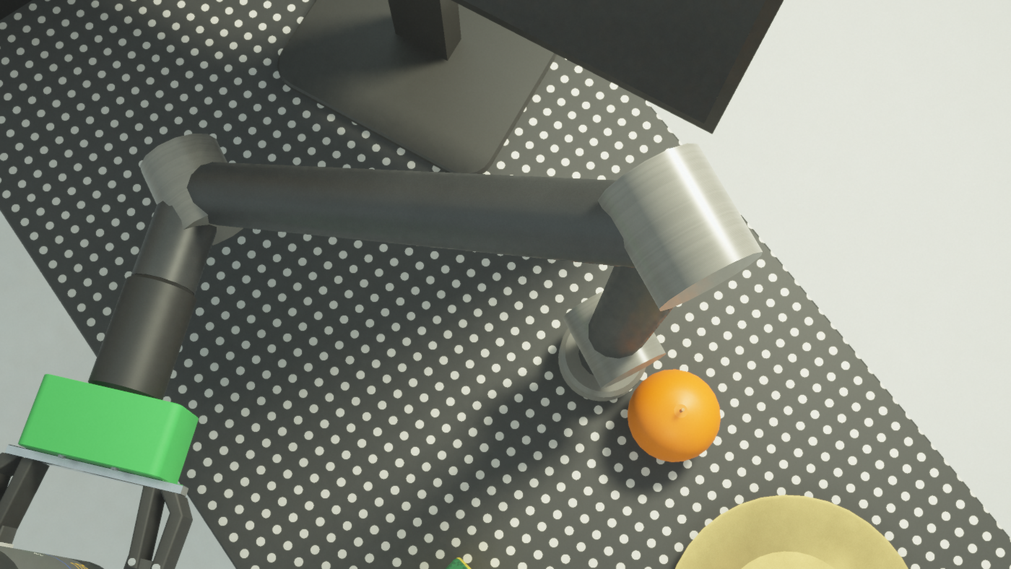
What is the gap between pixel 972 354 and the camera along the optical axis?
154.8 centimetres

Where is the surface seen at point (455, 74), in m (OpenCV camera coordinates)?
(-0.045, -0.190, 0.915)

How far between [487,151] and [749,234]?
460 millimetres

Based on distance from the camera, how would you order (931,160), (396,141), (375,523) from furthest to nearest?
(931,160), (396,141), (375,523)

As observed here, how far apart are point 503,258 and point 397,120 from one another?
157mm

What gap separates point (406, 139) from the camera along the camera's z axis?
2.955 ft

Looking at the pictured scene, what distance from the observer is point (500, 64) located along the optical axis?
3.009 feet

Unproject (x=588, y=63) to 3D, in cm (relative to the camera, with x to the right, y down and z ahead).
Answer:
(6.1, -16.4, 75.2)

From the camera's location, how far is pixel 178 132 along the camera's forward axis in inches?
35.94

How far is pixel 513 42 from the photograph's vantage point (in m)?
0.922

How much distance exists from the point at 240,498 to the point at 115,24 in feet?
1.486

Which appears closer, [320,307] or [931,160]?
[320,307]

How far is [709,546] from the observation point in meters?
0.817

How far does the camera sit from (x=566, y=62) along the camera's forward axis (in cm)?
92.8

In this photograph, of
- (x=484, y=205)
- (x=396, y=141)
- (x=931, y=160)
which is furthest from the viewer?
(x=931, y=160)

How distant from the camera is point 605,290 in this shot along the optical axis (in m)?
0.618

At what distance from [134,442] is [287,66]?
421 millimetres

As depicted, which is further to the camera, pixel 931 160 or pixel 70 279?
pixel 931 160

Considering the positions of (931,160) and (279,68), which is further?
(931,160)

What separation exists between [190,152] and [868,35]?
4.338 feet

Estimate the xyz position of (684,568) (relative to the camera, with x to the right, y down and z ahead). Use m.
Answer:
(0.143, 0.228, 0.811)

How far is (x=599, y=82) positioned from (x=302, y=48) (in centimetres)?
27.2

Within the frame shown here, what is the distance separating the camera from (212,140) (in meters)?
0.697
